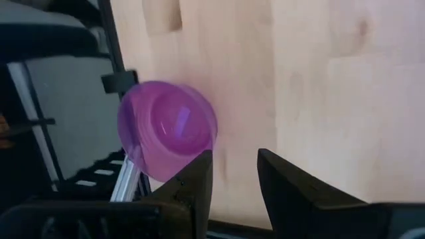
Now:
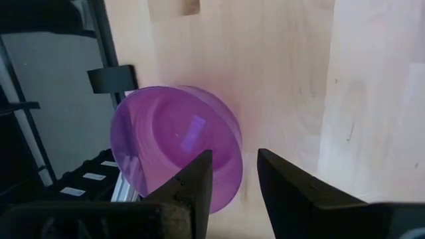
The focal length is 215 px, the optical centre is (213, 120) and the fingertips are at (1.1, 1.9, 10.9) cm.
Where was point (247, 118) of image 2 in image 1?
[221, 108]
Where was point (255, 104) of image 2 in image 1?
[226, 96]
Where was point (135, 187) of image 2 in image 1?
[137, 170]
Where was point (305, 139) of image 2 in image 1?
[265, 122]
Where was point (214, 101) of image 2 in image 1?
[196, 95]
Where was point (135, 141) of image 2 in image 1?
[137, 131]
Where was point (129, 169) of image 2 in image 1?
[132, 154]
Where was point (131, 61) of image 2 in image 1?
[134, 67]
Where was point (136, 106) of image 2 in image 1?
[137, 99]
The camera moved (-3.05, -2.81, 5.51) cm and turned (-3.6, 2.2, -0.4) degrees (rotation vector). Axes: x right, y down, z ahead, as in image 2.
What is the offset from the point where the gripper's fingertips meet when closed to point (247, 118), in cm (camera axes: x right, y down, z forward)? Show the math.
Match in image 1: (221, 108)
Lens distortion: small
With the camera's turn undone = (221, 108) rotated by (3.6, -2.2, 0.4) degrees = (213, 94)
Disparity in x = 213 - 247 = -34 px
Pixels from centre = 213 - 213 = 0 px
Depth = (focal length × move right - pixels from centre × move ahead) / disparity = (215 × (-3.05) - 0 × 5.51) / (-34) = (-655.75 - 0) / (-34) = -655.75 / (-34) = 19.3 cm
Right of the camera = (x - centre x) × depth / focal length = (247 - 213) × 19.3 / 215 = 3.1 cm
Down from the camera = (y - centre y) × depth / focal length = (118 - 120) × 19.3 / 215 = -0.2 cm
From the fingertips = (right, down, depth) - fingertips = (3.1, -0.2, 19.3) - (1.1, 1.9, 10.9) = (2.0, -2.1, 8.4) cm
Is that point where the fingertips would close? no
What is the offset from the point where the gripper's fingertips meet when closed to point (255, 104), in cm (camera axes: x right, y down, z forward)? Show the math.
Match in image 1: (226, 96)
Lens distortion: small
With the camera's turn undone = (226, 96) rotated by (3.6, -2.2, 0.4) degrees = (218, 82)
Disparity in x = 218 - 255 = -37 px
Pixels from centre = 218 - 213 = 5 px
Depth = (focal length × move right - pixels from centre × move ahead) / disparity = (215 × (-3.05) - 5 × 5.51) / (-37) = (-655.75 - 27.55) / (-37) = -683.3 / (-37) = 18.5 cm
Right of the camera = (x - centre x) × depth / focal length = (255 - 213) × 18.5 / 215 = 3.6 cm
Down from the camera = (y - centre y) × depth / focal length = (104 - 120) × 18.5 / 215 = -1.4 cm
From the fingertips = (right, down, depth) - fingertips = (3.6, -1.4, 18.5) - (1.1, 1.9, 10.9) = (2.5, -3.3, 7.6) cm
Is that point where the fingertips would close? no
